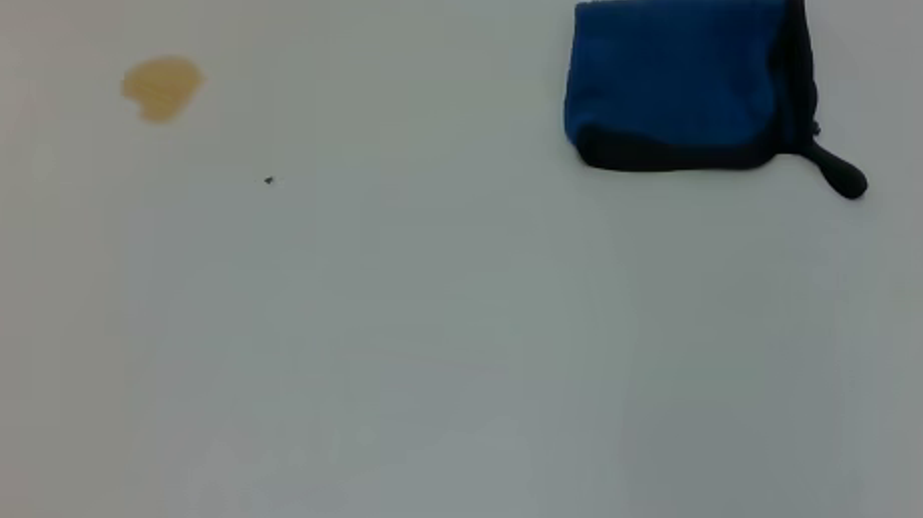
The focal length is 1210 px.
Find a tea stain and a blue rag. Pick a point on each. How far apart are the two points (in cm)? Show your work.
Tea stain: at (159, 87), depth ≈ 63.7 cm
Blue rag: at (683, 79), depth ≈ 62.2 cm
Difference across the image ≈ 27.1 cm
Depth difference = 63.7 - 62.2 = 1.5 cm
Total distance = √(difference across the image² + depth difference²) = √(27.1² + 1.5²) = 27.1 cm
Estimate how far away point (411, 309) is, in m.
0.560
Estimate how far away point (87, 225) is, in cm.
58.9
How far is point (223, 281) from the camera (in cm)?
57.0
